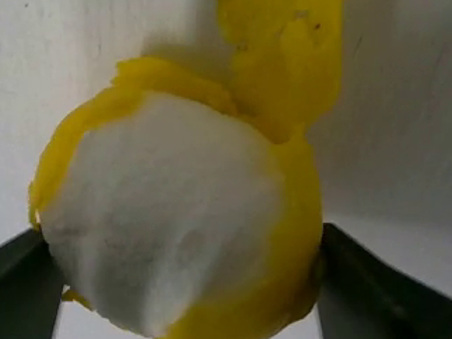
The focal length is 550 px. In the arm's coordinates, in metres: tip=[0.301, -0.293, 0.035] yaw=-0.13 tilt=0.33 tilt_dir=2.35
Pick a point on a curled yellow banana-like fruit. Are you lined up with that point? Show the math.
Curled yellow banana-like fruit: pixel (177, 237)
Going straight down, the gripper lands at: (187, 233)
Gap right in the image ≈ 0.007 m
Gap up in the image ≈ 0.029 m
Image right, in the arm's axes = (cos(yaw), sin(yaw)) = (cos(-0.13), sin(-0.13)) = (0.992, -0.130)
Image up, in the arm's axes = (-sin(yaw), cos(yaw)) = (0.130, 0.992)
Move = gap right · image right + gap up · image up = 0.007 · (0.992, -0.130) + 0.029 · (0.130, 0.992) = (0.011, 0.028) m
Target = tip + move = (0.301, -0.293) + (0.011, 0.028) = (0.312, -0.265) m
Distance to move = √(0.011² + 0.028²) = 0.030 m
Lined up (within 0.02 m)? 0.030 ≥ 0.02, so no
